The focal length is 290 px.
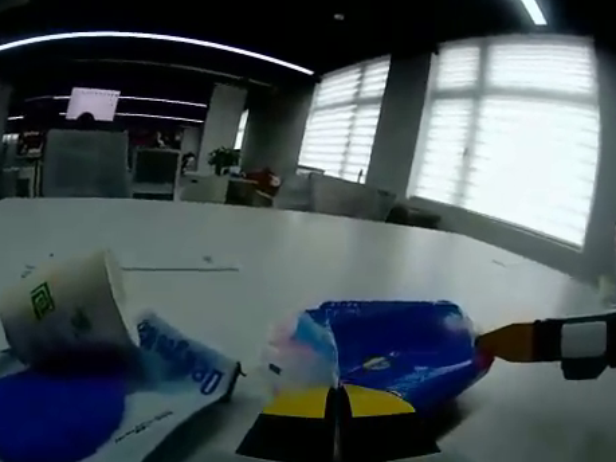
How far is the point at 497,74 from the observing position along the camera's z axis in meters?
1.75

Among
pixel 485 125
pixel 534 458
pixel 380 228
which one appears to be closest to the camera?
pixel 534 458

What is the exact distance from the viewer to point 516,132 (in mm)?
1643

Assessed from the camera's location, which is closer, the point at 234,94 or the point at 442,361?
the point at 442,361

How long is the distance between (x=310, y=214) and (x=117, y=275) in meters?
0.89

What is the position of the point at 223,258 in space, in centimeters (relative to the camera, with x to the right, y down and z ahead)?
(-12.0, 3.7, 39.0)

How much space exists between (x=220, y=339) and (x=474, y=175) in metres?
2.33

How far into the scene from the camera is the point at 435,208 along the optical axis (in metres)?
2.30

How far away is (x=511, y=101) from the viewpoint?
1.66 meters

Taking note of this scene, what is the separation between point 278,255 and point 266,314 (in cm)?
19.6

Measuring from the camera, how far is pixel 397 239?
0.82 meters

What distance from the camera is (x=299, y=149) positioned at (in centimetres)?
452.2

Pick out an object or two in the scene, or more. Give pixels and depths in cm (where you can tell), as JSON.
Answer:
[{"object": "white desk", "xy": [322, 277], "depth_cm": 38.6}, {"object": "blue plastic packet", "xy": [389, 348], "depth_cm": 14.4}, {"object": "paper cup", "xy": [65, 306]}, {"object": "flat white-and-blue bag", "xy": [53, 410]}]

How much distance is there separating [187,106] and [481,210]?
18.180 feet

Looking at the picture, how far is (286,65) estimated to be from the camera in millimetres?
3833

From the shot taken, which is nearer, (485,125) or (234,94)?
(485,125)

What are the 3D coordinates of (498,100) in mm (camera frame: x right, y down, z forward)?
(1501, -1122, 1765)

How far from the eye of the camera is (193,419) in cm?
11.9
